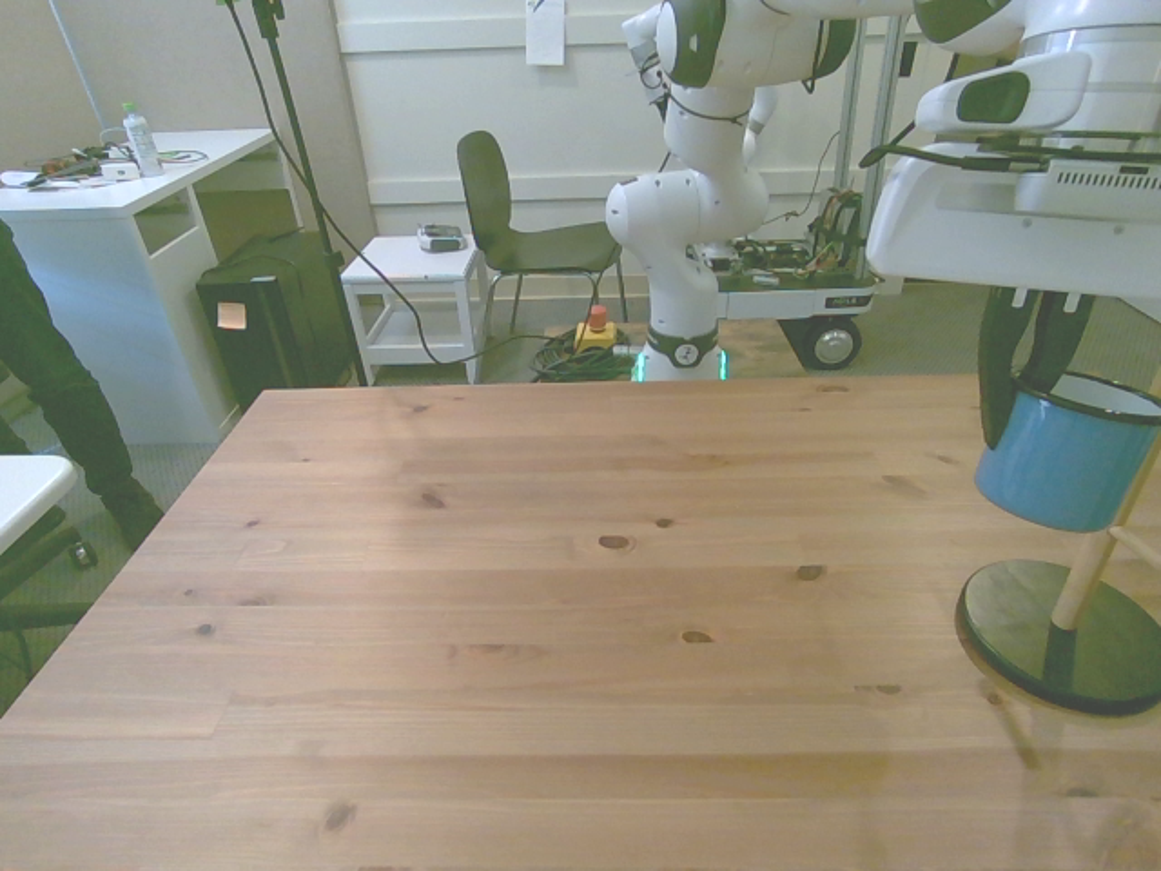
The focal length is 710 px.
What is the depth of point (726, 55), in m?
0.744
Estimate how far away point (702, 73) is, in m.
0.758
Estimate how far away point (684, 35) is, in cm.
73.0
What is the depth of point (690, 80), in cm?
77.0
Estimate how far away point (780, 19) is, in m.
0.722
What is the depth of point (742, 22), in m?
0.722
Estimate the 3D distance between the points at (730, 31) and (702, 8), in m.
0.037
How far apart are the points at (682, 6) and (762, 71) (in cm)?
11.2
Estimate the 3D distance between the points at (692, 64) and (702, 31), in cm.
3.3
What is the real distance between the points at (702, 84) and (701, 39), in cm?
5.6
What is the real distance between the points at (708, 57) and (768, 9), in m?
0.070
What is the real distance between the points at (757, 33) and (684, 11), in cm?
7.9
